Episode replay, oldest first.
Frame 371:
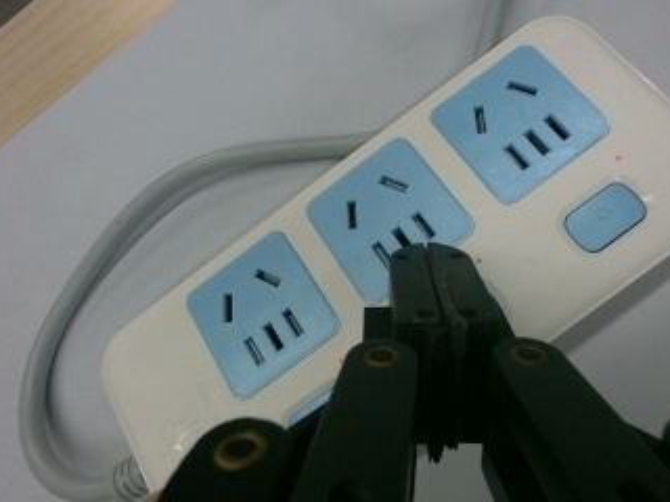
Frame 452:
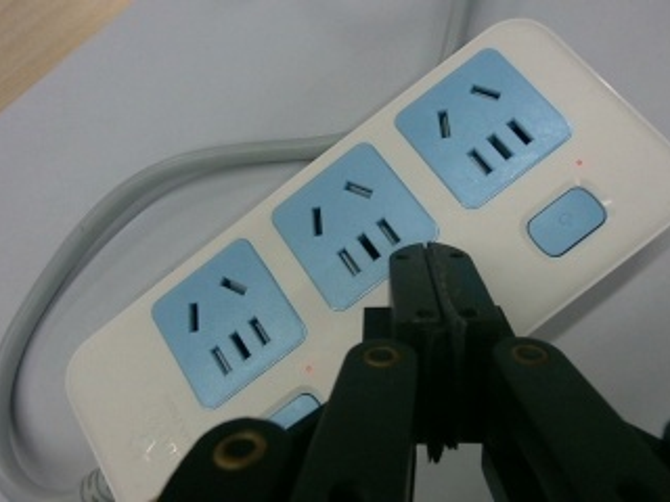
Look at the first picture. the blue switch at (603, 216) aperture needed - 1 centimeter
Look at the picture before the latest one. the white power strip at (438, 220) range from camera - 12 centimeters
